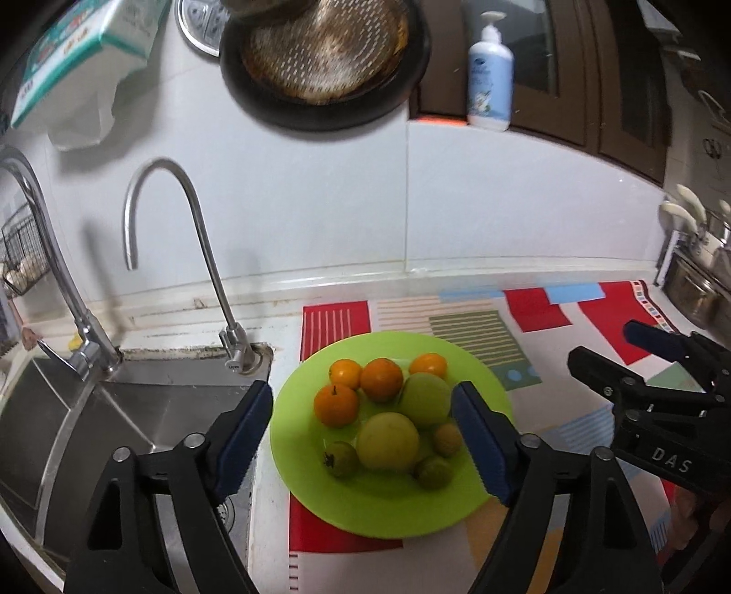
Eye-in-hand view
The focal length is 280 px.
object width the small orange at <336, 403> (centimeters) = 3.9
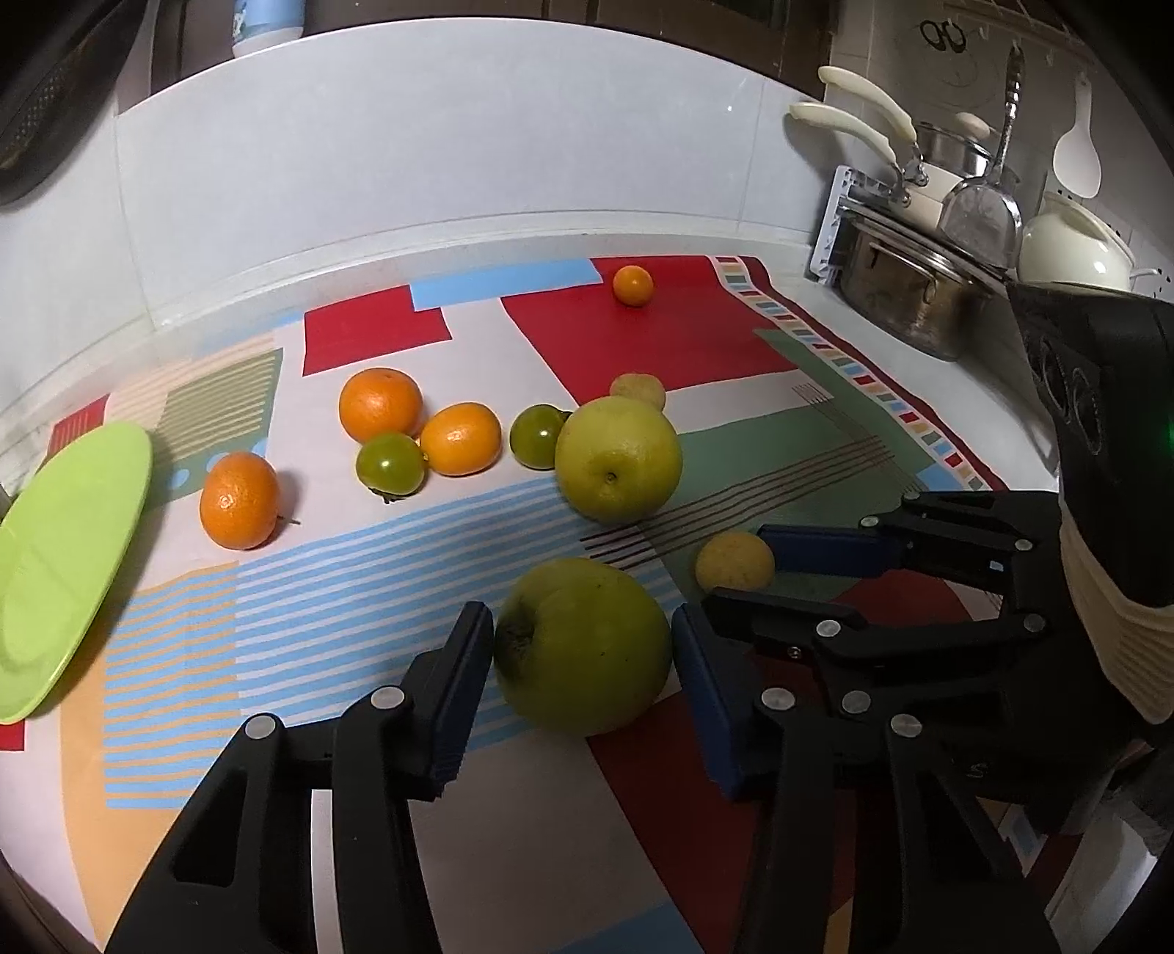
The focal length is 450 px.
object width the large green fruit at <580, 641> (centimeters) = 4.5
